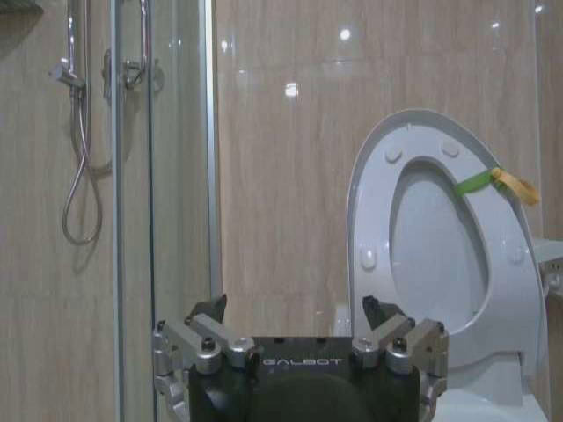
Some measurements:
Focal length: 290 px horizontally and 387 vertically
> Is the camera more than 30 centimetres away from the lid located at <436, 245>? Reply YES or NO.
YES
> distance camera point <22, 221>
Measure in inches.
42.1
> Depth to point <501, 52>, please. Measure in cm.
93.1
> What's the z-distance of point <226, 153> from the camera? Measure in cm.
104.1
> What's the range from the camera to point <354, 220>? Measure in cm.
66.4
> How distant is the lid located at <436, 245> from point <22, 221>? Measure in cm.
140.9
